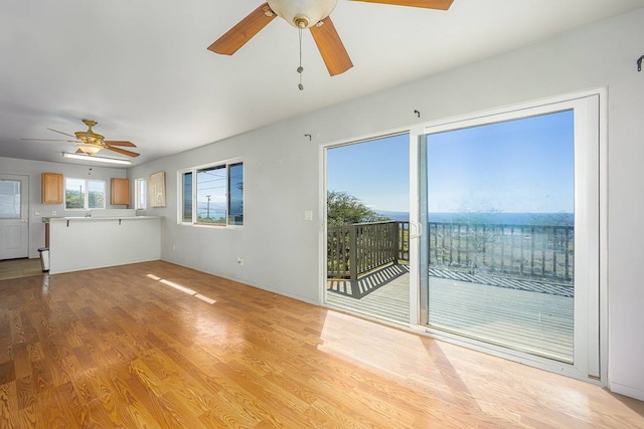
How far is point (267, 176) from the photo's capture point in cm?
407

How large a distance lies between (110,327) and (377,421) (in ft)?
9.09

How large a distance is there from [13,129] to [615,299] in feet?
23.6

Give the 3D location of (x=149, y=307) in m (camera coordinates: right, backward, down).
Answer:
(-2.10, -3.33, 1.14)

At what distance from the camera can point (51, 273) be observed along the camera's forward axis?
5.01 metres

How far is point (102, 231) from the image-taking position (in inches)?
223

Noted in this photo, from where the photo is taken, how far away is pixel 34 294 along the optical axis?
3.83 m

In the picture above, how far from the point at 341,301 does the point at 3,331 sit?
3486mm

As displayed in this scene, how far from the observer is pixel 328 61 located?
5.69 feet

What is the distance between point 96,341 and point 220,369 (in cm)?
135

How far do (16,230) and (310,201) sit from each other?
24.8ft

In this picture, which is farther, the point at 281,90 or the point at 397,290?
the point at 397,290

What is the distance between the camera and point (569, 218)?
2025mm

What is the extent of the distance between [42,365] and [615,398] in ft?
13.2

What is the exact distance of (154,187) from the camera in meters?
6.59

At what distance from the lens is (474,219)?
244 cm

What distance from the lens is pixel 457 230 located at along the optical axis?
252 cm

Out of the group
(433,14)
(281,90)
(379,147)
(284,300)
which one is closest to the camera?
(433,14)

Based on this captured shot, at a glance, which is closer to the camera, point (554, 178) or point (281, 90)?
point (554, 178)

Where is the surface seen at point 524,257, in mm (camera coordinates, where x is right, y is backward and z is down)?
(1644, -2213, 351)

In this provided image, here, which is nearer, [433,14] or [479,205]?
[433,14]

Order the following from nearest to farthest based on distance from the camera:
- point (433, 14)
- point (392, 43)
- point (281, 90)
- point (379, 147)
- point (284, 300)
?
point (433, 14)
point (392, 43)
point (281, 90)
point (284, 300)
point (379, 147)

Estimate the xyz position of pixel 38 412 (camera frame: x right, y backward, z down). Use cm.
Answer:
(-166, -160, 116)
